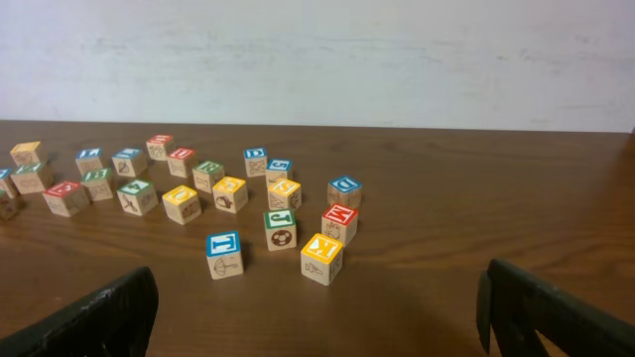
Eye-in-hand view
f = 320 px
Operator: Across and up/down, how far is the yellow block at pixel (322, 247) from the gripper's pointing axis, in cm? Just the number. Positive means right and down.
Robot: [0.7, 11.1]
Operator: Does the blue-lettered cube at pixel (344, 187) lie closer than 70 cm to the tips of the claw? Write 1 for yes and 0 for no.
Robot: 1
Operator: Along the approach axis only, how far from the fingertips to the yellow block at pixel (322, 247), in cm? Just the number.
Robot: 17.2
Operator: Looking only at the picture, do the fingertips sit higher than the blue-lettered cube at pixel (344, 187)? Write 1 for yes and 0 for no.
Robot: 0
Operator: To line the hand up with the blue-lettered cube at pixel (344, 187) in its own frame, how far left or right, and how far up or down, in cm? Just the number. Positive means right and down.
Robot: [3.4, 9.9]
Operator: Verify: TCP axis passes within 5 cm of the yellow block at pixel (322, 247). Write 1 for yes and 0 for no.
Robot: 0
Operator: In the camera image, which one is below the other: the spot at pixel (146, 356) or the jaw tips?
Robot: the spot at pixel (146, 356)
